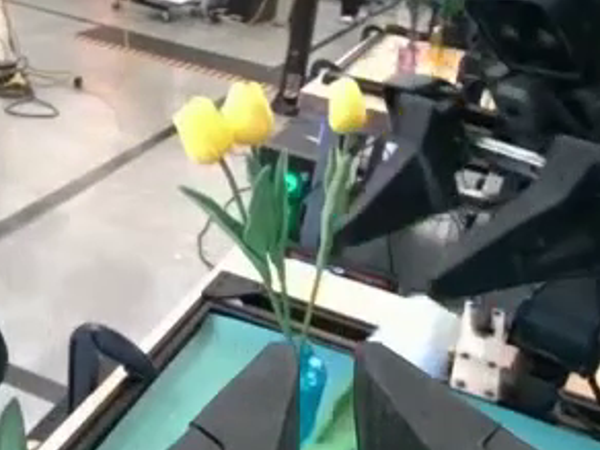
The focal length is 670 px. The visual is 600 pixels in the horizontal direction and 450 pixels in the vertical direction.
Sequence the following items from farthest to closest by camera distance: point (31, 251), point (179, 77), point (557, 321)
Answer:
point (179, 77) > point (31, 251) > point (557, 321)

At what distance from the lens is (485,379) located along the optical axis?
28.74 inches

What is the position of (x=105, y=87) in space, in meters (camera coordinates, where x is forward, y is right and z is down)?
(4.283, -1.256, -0.882)

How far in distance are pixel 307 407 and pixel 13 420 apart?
1.260ft

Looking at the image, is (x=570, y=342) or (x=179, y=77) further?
(x=179, y=77)

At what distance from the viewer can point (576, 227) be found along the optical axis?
0.258m

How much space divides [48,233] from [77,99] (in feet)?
5.407

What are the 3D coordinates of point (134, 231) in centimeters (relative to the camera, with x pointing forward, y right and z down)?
(273.5, -68.8, 2.8)

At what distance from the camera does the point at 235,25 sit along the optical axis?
6.024 m

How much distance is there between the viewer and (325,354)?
73.8cm

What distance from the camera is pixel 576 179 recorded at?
0.246 metres

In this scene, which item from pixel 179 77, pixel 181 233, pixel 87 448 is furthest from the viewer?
pixel 179 77

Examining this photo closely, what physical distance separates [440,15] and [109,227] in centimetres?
151.8

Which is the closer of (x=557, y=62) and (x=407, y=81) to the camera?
(x=557, y=62)

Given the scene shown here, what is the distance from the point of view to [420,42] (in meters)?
2.096

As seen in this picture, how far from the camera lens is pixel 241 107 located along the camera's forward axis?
1.593 ft

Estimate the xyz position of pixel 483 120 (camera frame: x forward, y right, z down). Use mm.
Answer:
(319, 86, -49)

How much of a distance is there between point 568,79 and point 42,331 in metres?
2.045

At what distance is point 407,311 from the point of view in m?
0.322

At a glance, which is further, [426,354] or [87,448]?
[87,448]

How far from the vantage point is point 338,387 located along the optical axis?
69.5 cm

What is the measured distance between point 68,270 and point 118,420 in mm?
1911

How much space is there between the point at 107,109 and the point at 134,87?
1.594 ft
